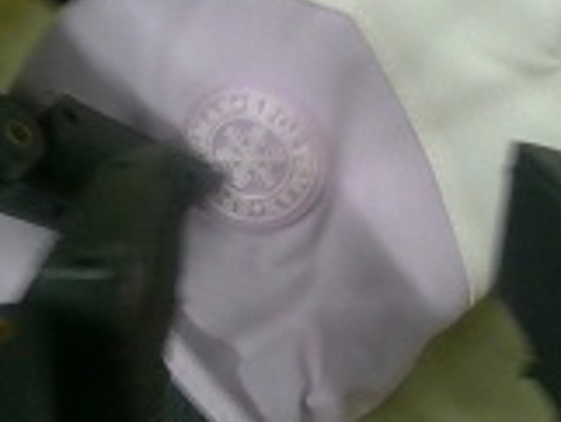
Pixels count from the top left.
### what depth is the round emblem at pixel (x=256, y=158) at
Measure in inches.
About 5.2 inches

### Estimate the distance from the camera to the point at (x=256, y=22). Measure in inches.
About 5.3 inches

### I'd like to know which is nearer the camera: the point at (x=538, y=204) or the point at (x=440, y=68).
The point at (x=538, y=204)

### Determine whether the point at (x=517, y=353) is positioned farther from the camera than the point at (x=520, y=64).
Yes

### Could you work out the distance between the round emblem at pixel (x=256, y=158) and the point at (x=308, y=273), in inches?
About 0.9 inches

### From where this photo was taken, how far away is the point at (x=308, y=273), in inches?
About 5.2 inches

